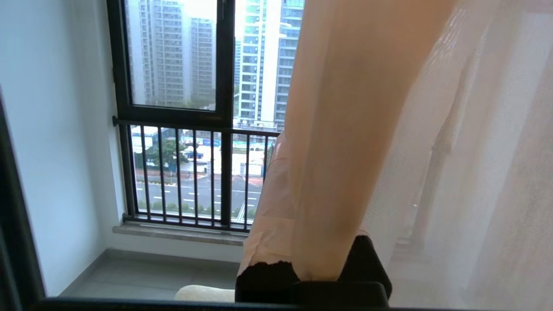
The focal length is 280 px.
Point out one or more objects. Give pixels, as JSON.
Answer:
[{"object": "curtains", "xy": [345, 129]}]

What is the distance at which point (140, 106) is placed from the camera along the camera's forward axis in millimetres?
1895

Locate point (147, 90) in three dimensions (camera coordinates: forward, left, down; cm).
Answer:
(186.9, 86.9, -44.3)

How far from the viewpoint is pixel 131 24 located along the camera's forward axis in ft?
5.68

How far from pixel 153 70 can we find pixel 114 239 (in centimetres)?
131.8

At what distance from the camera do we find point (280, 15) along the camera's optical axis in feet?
5.38

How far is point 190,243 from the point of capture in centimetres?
208.9

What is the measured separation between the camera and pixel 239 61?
1755mm

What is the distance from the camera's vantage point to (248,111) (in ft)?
6.11

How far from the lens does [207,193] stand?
2.10 metres

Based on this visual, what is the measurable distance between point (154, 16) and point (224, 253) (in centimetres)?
169.4

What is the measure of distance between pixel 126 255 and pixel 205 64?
157.7 cm

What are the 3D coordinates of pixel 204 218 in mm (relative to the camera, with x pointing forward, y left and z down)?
(2171, 564, 493)

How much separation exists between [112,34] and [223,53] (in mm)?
711

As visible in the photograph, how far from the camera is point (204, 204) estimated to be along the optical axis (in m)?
2.13
